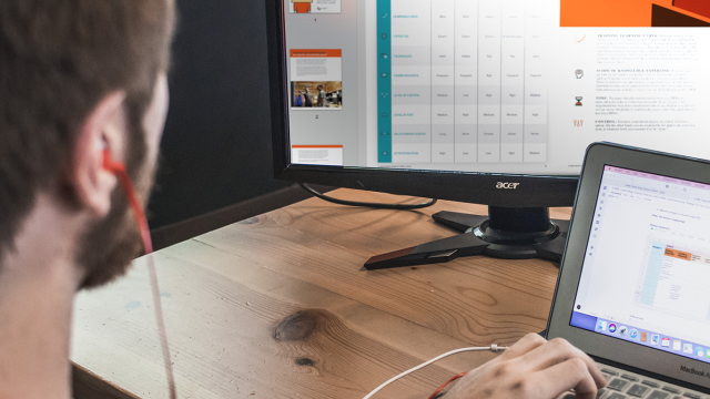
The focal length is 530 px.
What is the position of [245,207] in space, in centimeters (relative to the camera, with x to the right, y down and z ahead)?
(-43, 3, 210)

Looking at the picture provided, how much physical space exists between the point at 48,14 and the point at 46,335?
18 cm

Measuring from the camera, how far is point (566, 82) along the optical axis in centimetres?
74

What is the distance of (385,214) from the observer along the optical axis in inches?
41.4

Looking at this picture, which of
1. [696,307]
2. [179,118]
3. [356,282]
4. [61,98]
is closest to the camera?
[61,98]

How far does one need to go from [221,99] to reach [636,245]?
169 centimetres

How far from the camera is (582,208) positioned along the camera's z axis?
57 cm

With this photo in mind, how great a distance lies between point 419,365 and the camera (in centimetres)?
57

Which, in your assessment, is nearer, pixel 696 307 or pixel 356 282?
pixel 696 307

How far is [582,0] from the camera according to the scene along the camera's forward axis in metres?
0.72

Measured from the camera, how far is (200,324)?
67 centimetres

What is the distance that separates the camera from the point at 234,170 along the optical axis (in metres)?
2.06

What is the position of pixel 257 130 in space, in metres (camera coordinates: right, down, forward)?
(-0.39, -0.28, 2.12)

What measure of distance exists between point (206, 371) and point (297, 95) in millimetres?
449

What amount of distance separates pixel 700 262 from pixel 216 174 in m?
1.73

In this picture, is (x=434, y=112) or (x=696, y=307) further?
(x=434, y=112)

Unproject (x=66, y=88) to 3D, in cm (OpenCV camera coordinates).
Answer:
(-14, -5, 26)

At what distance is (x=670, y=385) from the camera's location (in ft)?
1.66

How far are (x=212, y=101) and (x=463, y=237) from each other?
135 centimetres

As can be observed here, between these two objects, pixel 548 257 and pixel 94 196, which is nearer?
pixel 94 196

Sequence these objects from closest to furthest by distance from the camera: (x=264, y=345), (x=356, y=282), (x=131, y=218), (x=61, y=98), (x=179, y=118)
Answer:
1. (x=61, y=98)
2. (x=131, y=218)
3. (x=264, y=345)
4. (x=356, y=282)
5. (x=179, y=118)

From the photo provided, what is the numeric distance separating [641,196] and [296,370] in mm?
400

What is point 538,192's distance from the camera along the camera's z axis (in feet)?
2.54
